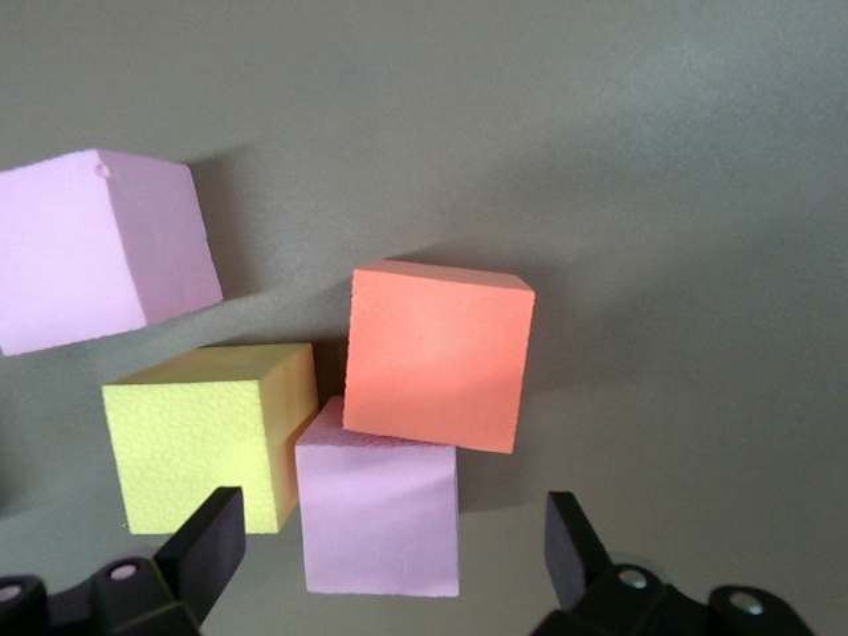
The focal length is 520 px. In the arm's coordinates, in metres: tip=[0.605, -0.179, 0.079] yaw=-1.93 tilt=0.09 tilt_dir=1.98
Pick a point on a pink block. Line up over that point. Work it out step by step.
Pink block: pixel (378, 496)
Spot straight below the gripper: (404, 481)
Error right in the image ≈ -0.010 m
Error up in the image ≈ -0.006 m
Image right, in the arm's axes = (cos(yaw), sin(yaw)) = (cos(-1.93), sin(-1.93)) = (-0.352, -0.936)
Image up, in the arm's axes = (-sin(yaw), cos(yaw)) = (0.936, -0.352)
Move = error right · image right + error up · image up = -0.010 · (-0.352, -0.936) + (-0.006) · (0.936, -0.352) = (-0.002, 0.011) m
Target = tip + move = (0.605, -0.179) + (-0.002, 0.011) = (0.603, -0.168) m
Length of the move = √((-0.002)² + 0.011²) = 0.011 m
Lined up to begin with (within 0.02 m)? 0.011 < 0.02, so yes
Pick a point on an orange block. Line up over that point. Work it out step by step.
Orange block: pixel (437, 354)
Spot straight below the gripper: (404, 481)
Error right in the image ≈ 0.013 m
Error up in the image ≈ 0.049 m
Image right, in the arm's axes = (cos(yaw), sin(yaw)) = (cos(-1.93), sin(-1.93)) = (-0.352, -0.936)
Image up, in the arm's axes = (-sin(yaw), cos(yaw)) = (0.936, -0.352)
Move = error right · image right + error up · image up = 0.013 · (-0.352, -0.936) + 0.049 · (0.936, -0.352) = (0.041, -0.029) m
Target = tip + move = (0.605, -0.179) + (0.041, -0.029) = (0.646, -0.208) m
Length of the move = √(0.041² + (-0.029)²) = 0.050 m
Lined up to begin with (within 0.02 m)? 0.050 ≥ 0.02, so no
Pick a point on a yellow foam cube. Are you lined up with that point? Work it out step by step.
Yellow foam cube: pixel (210, 418)
Spot straight below the gripper: (404, 481)
Error right in the image ≈ -0.070 m
Error up in the image ≈ 0.025 m
Image right, in the arm's axes = (cos(yaw), sin(yaw)) = (cos(-1.93), sin(-1.93)) = (-0.352, -0.936)
Image up, in the arm's axes = (-sin(yaw), cos(yaw)) = (0.936, -0.352)
Move = error right · image right + error up · image up = -0.070 · (-0.352, -0.936) + 0.025 · (0.936, -0.352) = (0.048, 0.057) m
Target = tip + move = (0.605, -0.179) + (0.048, 0.057) = (0.653, -0.122) m
Length of the move = √(0.048² + 0.057²) = 0.075 m
Lined up (within 0.02 m)? 0.075 ≥ 0.02, so no
